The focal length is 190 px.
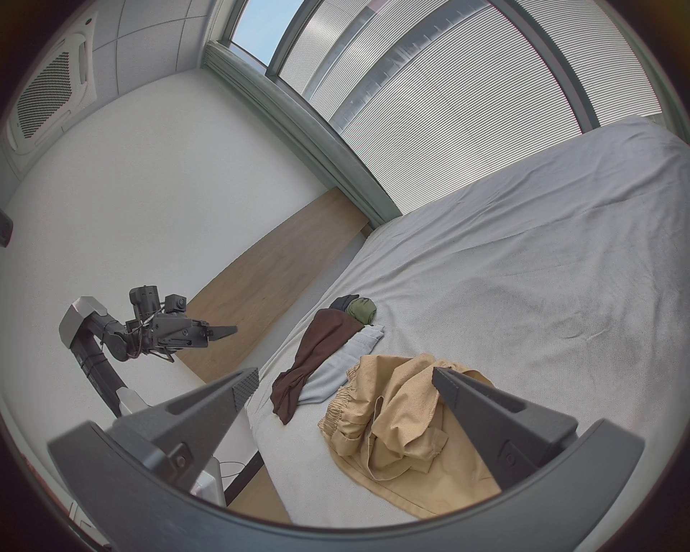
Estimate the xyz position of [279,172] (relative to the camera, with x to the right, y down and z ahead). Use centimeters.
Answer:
(-48.0, -76.0, 122.7)

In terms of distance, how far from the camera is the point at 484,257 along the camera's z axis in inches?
15.93

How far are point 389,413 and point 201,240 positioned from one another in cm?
112.1

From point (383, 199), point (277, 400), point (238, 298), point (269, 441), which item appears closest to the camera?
point (269, 441)

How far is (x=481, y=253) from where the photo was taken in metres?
0.423

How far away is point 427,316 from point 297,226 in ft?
3.186

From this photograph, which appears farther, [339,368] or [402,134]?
[402,134]

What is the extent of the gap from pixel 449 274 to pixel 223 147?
1.535 meters

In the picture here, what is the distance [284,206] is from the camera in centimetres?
119.2

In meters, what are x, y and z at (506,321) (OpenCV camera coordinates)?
(0.282, 0.079, 0.256)

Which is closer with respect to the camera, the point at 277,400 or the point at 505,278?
the point at 505,278

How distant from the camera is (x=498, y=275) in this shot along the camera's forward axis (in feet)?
1.098

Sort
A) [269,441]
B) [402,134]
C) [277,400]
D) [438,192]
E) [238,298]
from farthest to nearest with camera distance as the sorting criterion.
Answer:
[438,192]
[402,134]
[238,298]
[277,400]
[269,441]

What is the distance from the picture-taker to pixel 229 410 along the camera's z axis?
0.061 m

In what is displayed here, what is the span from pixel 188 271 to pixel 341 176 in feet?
3.818

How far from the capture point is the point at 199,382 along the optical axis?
25.19 inches

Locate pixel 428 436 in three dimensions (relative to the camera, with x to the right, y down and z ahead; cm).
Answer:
(10.8, 20.4, 17.9)

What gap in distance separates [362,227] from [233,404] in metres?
1.434

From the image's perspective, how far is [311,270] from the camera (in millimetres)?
1118

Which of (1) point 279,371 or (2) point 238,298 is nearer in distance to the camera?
(1) point 279,371

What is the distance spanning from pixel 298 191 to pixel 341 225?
1.364 feet

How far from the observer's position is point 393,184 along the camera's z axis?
125.2cm

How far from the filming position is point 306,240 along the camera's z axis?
45.33 inches
